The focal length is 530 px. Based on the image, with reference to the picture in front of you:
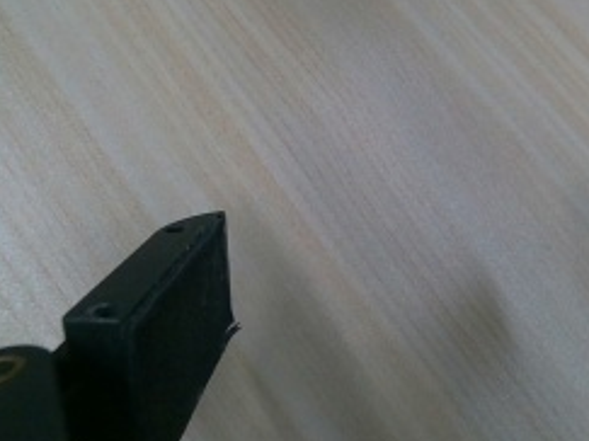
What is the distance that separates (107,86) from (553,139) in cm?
11.3

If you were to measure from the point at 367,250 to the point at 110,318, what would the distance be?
71 mm

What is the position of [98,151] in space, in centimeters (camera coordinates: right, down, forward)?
(-4.4, -1.6, 12.7)

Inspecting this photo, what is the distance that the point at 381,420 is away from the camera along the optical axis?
0.386 feet

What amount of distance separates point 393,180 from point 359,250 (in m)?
0.020

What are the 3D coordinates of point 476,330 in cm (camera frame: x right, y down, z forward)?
(4.4, 2.6, 12.2)

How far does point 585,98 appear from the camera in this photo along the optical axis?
0.135 metres

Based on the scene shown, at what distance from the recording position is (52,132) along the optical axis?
0.418 feet

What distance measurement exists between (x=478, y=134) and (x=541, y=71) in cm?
2.8

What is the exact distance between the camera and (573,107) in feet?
0.440

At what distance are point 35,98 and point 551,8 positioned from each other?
136mm

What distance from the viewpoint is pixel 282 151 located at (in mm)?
128

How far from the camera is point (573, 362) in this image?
4.79 inches

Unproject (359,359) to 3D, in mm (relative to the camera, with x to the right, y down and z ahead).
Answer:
(15, 32, 120)

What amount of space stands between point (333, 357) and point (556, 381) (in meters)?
0.055

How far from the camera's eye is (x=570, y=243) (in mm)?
127

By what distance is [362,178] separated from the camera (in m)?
0.128

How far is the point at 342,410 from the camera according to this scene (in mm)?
118
